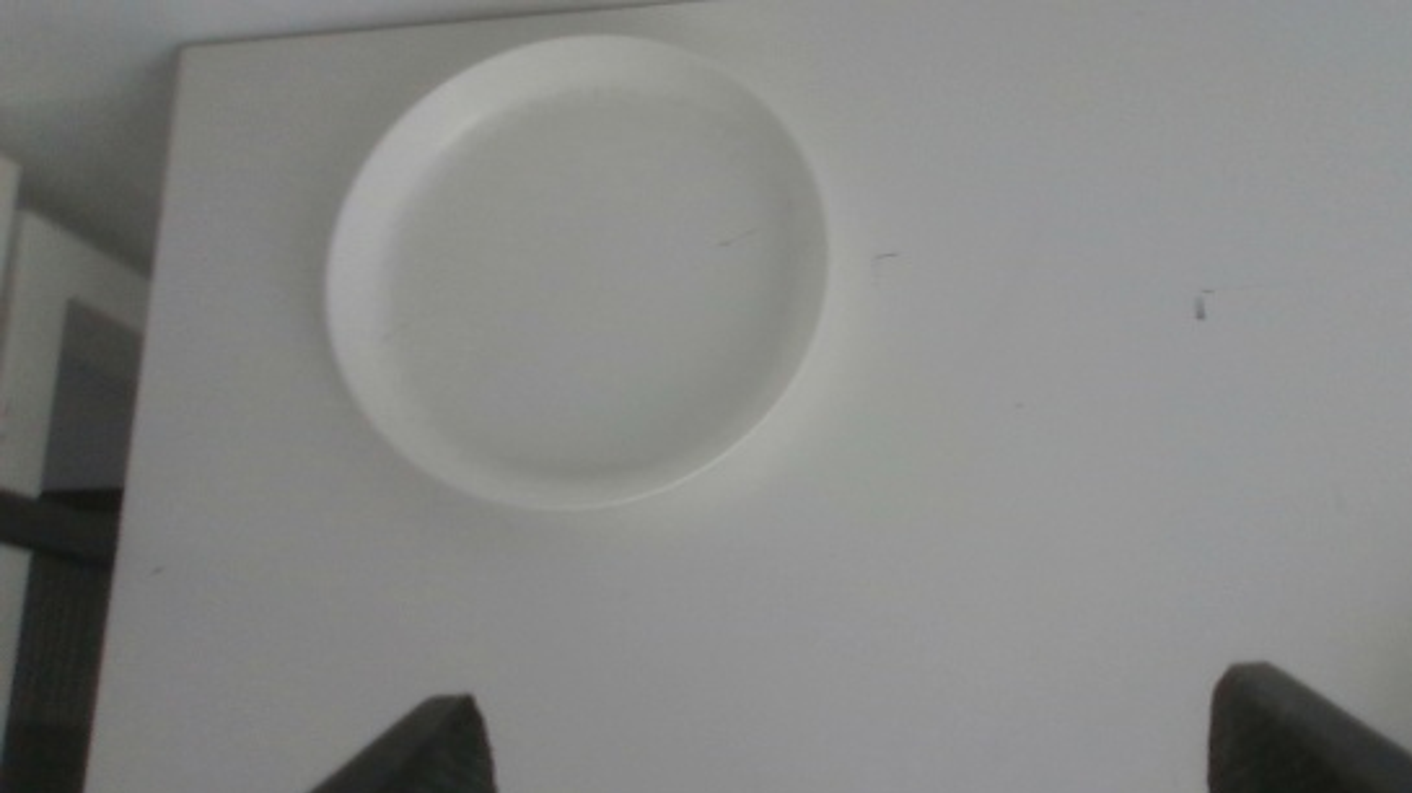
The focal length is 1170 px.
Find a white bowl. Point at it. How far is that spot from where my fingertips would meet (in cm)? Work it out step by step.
Where the fingertips would meet: pixel (867, 772), depth: about 11.9 cm
White bowl: pixel (576, 260), depth: about 44.5 cm
Forward = object depth - fingertip depth = 44.5 - 11.9 = 32.6 cm
Right of the fingertips: about -9.9 cm
Down from the fingertips: about -10.9 cm
Straight-line distance = sqrt(forward^2 + right^2 + down^2) = sqrt(32.6^2 + (-9.9)^2 + (-10.9)^2) = 35.8 cm
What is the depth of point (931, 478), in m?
0.41
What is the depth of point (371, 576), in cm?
42.2
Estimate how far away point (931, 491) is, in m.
0.41
